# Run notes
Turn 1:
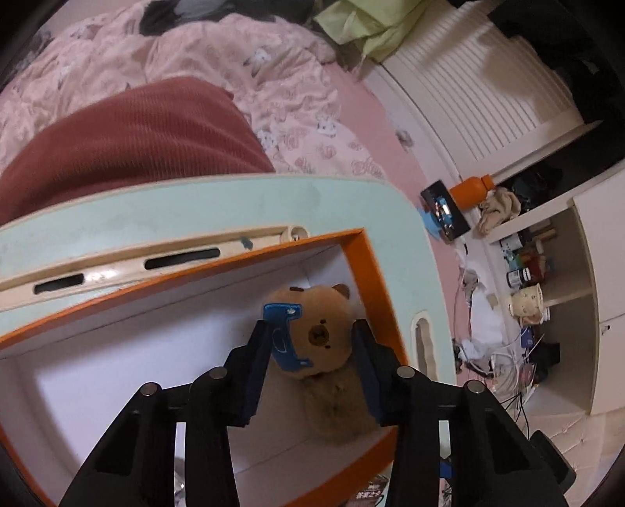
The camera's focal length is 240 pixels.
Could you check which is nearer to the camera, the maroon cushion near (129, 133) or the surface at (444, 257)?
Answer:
the maroon cushion near (129, 133)
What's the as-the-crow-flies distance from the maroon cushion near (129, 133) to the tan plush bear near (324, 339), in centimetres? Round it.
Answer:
approximately 20 cm
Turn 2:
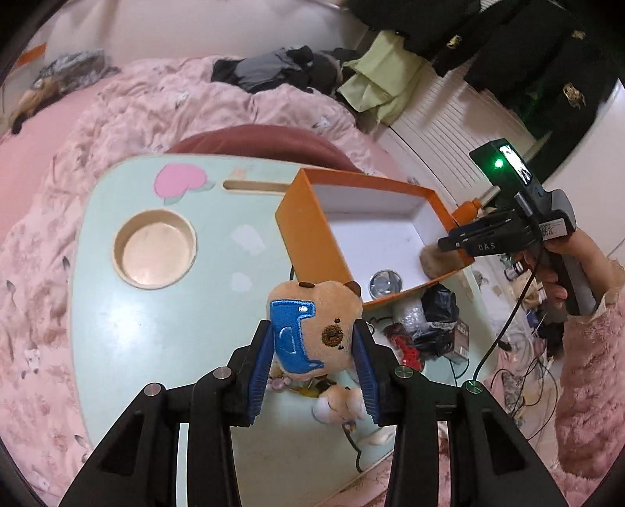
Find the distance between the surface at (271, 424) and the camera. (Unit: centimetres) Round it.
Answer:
approximately 15 cm
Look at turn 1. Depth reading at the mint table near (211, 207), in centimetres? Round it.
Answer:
approximately 15 cm
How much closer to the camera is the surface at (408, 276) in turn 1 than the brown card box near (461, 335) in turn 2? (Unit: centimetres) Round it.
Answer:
4 cm
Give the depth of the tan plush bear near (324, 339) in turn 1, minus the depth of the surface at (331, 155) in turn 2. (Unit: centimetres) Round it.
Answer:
-24 cm
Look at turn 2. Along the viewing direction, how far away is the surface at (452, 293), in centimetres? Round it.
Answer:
approximately 24 cm
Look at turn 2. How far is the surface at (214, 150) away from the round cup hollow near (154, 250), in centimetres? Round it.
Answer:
approximately 15 cm
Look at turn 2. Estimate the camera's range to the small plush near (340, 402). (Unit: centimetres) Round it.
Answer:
approximately 15 cm
